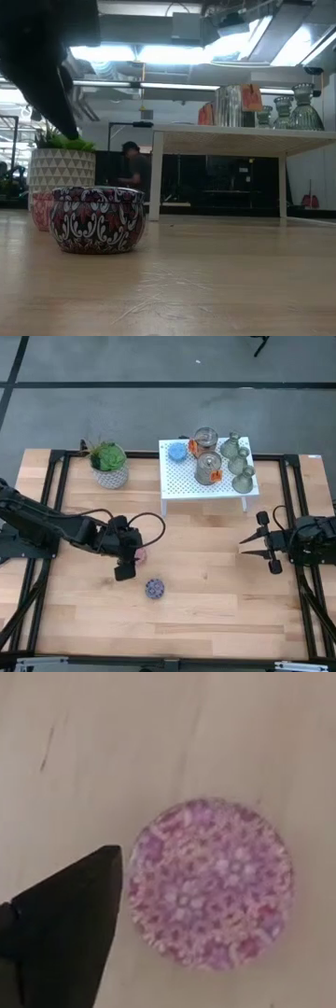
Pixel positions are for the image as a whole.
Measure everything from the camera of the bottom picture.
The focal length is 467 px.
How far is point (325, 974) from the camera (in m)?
0.199
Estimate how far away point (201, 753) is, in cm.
22.0
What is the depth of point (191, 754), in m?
0.220
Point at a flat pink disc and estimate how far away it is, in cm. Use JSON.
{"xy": [210, 881], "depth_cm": 17.2}
